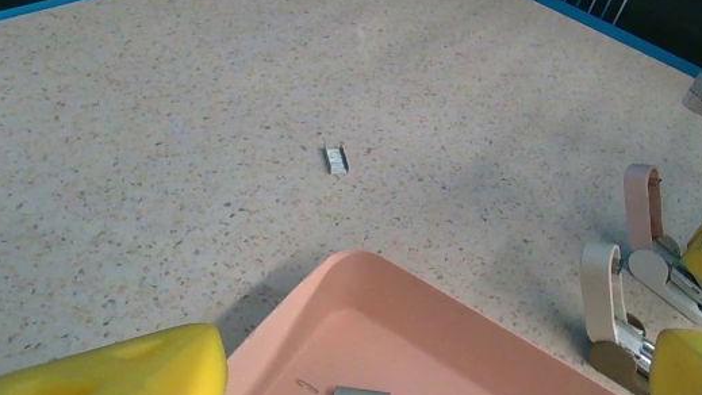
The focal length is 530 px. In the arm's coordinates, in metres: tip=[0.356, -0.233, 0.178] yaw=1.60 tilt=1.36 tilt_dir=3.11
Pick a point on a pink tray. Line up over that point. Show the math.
Pink tray: at (442, 307)
Spot straight below the gripper: below the picture
Error right in the picture ≈ 0.034 m
Error up in the picture ≈ 0.104 m
Picture right, in the arm's axes = (cos(yaw), sin(yaw)) = (cos(1.60), sin(1.60)) = (-0.029, 1.000)
Picture up, in the arm's axes = (-sin(yaw), cos(yaw)) = (-1.000, -0.029)
Move = error right · picture right + error up · picture up = 0.034 · (-0.029, 1.000) + 0.104 · (-1.000, -0.029) = (-0.105, 0.031) m
New position = tip + move = (0.356, -0.233) + (-0.105, 0.031) = (0.251, -0.202) m
Length of the move = √((-0.105)² + 0.031²) = 0.109 m
Lined up before the move (within 0.02 m)? 0.109 ≥ 0.02, so no
